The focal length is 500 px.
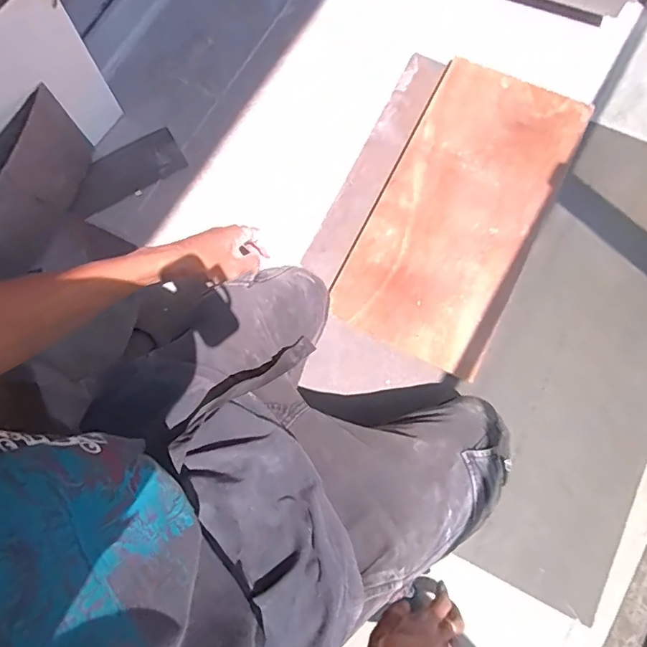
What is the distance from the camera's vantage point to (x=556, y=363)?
798mm

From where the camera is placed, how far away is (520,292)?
82.1 centimetres

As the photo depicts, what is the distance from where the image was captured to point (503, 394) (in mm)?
782

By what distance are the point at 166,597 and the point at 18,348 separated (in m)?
0.234

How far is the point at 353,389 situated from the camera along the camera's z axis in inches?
32.10

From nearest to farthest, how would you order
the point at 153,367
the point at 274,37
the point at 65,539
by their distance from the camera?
the point at 65,539
the point at 153,367
the point at 274,37

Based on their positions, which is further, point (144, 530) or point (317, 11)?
point (317, 11)

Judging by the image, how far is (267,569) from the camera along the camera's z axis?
450mm

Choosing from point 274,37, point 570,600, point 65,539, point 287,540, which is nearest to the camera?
point 65,539

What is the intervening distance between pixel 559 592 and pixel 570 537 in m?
0.078

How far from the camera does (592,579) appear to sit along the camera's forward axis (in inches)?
28.50

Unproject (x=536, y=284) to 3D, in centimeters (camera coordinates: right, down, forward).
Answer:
(35.1, -6.4, 82.1)

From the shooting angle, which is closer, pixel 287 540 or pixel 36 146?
pixel 287 540

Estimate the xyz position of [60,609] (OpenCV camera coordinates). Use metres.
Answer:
(-0.132, 0.143, 0.250)

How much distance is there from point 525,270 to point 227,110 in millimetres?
626

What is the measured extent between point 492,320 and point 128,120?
0.763 m

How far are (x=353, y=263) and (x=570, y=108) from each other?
1.580 ft

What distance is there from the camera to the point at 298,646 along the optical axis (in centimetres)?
44.0

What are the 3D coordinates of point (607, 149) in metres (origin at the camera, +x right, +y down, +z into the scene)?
(0.500, -0.306, 0.878)

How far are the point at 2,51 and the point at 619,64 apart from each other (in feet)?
3.338

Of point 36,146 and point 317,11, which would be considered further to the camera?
point 317,11

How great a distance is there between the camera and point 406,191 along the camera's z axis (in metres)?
0.868

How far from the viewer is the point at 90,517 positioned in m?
0.289
